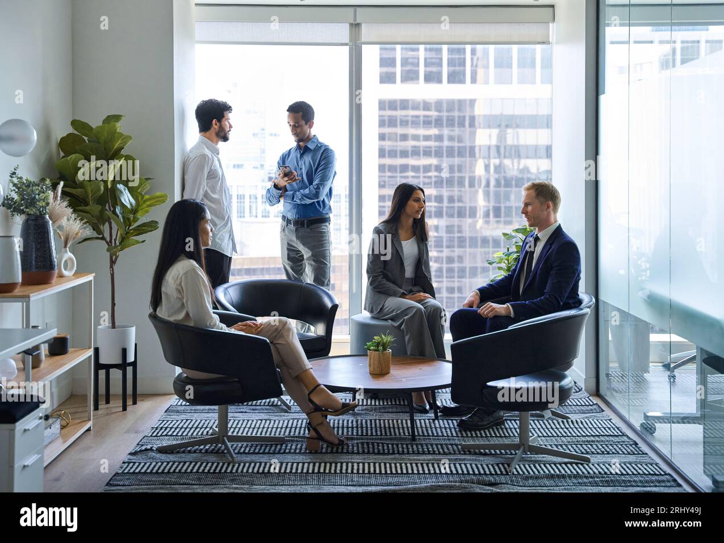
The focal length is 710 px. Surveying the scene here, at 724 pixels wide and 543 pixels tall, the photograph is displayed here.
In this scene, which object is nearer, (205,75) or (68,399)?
(68,399)

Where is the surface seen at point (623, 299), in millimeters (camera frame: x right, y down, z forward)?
(1593, 168, 4335)

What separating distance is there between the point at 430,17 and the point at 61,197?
3233mm

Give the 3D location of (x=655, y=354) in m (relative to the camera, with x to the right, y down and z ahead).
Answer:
(1.55, 0.44, 3.77)

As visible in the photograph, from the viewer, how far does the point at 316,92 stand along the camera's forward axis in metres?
5.95

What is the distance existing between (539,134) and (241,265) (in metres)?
2.74

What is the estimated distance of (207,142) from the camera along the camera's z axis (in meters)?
5.01

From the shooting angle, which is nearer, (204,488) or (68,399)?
(204,488)

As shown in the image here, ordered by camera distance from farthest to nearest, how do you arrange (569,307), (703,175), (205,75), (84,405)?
1. (205,75)
2. (84,405)
3. (569,307)
4. (703,175)

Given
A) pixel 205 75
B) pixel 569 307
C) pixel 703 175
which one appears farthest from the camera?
pixel 205 75

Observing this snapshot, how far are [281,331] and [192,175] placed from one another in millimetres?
1729

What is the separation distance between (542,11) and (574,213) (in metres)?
1.79

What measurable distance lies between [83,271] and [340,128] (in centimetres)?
240

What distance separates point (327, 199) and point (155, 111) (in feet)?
4.62

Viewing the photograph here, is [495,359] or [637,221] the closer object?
[495,359]

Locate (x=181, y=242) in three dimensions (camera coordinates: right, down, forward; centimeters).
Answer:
(-88, -14, 346)

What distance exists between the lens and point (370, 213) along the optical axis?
20.0ft

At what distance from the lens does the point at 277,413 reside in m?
4.45

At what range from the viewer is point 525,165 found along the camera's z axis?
5.97m

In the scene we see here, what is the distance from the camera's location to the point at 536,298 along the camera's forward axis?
4092 mm

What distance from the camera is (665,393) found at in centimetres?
366

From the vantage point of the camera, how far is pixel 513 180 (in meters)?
6.00
